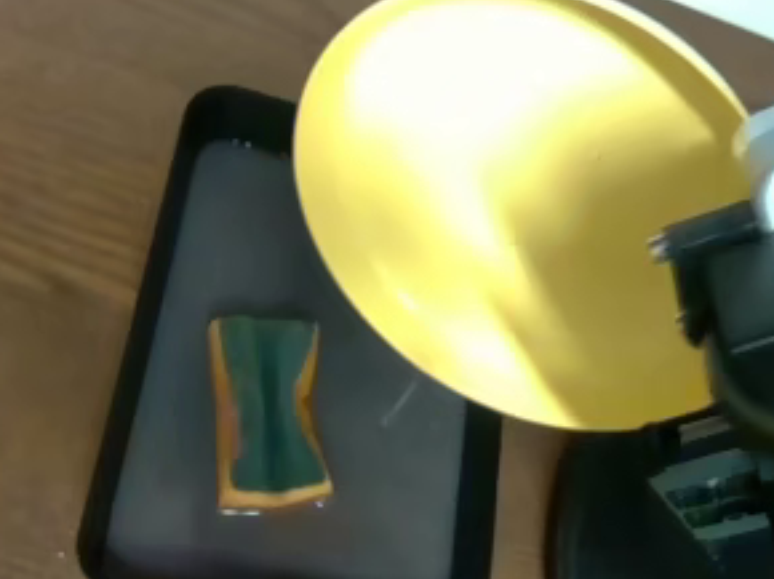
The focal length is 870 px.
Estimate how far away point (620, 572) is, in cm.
47.7
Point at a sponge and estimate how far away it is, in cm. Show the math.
Pixel: (273, 473)
Endpoints: (264, 319), (277, 508)
Span in pixels = √((277 − 264)² + (508 − 319)²) = 189 px
Physical span ≈ 9.5 cm
Depth = focal length × physical span ÷ span in pixels = 870 × 9.5 ÷ 189 = 43.7 cm
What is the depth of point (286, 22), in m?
0.533
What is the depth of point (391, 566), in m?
0.444
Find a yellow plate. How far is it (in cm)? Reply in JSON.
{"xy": [516, 132], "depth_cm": 28.4}
